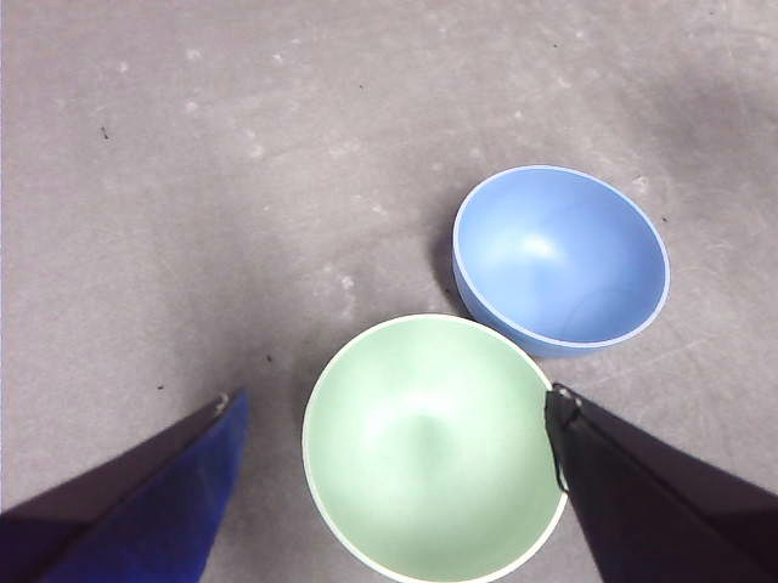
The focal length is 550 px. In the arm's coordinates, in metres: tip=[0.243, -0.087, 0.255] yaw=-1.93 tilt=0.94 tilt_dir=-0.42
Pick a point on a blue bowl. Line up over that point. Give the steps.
Blue bowl: pixel (563, 267)
Going straight down, the gripper lands at: (371, 541)
Error right in the image: about 0.151 m
Error up in the image: about 0.209 m
Image right, in the arm's axes = (cos(yaw), sin(yaw)) = (cos(-1.93), sin(-1.93)) = (-0.352, -0.936)
Image up, in the arm's axes = (-sin(yaw), cos(yaw)) = (0.936, -0.352)
Move = error right * image right + error up * image up = 0.151 * (-0.352, -0.936) + 0.209 * (0.936, -0.352) = (0.142, -0.215) m
Goal = tip + move = (0.243, -0.087) + (0.142, -0.215) = (0.385, -0.302) m
Distance to move = sqrt(0.142^2 + (-0.215)^2) = 0.258 m
Lined up to begin with (within 0.02 m)? 0.258 >= 0.02, so no
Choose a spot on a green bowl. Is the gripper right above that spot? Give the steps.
Green bowl: pixel (428, 458)
Going straight down, the gripper lands at: (371, 541)
Error right in the image: about 0.038 m
Error up in the image: about 0.057 m
Image right, in the arm's axes = (cos(yaw), sin(yaw)) = (cos(-1.93), sin(-1.93)) = (-0.352, -0.936)
Image up, in the arm's axes = (-sin(yaw), cos(yaw)) = (0.936, -0.352)
Move = error right * image right + error up * image up = 0.038 * (-0.352, -0.936) + 0.057 * (0.936, -0.352) = (0.040, -0.056) m
Goal = tip + move = (0.243, -0.087) + (0.040, -0.056) = (0.283, -0.143) m
Distance to move = sqrt(0.040^2 + (-0.056)^2) = 0.069 m
Lined up (within 0.02 m)? 0.069 >= 0.02, so no
